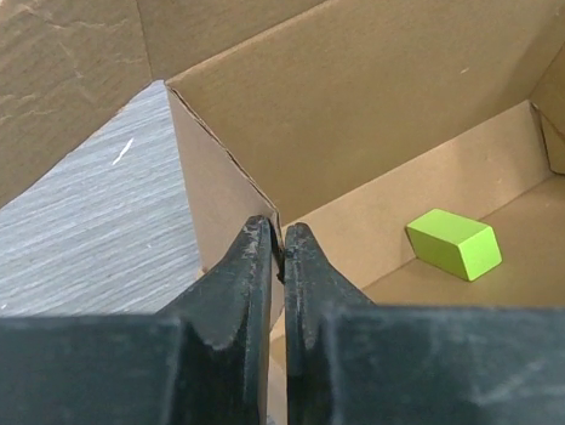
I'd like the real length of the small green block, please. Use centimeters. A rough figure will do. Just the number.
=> 6
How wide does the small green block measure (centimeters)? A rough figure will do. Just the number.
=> 3
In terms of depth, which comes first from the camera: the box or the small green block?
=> box
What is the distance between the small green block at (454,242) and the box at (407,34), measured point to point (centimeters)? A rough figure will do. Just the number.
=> 13
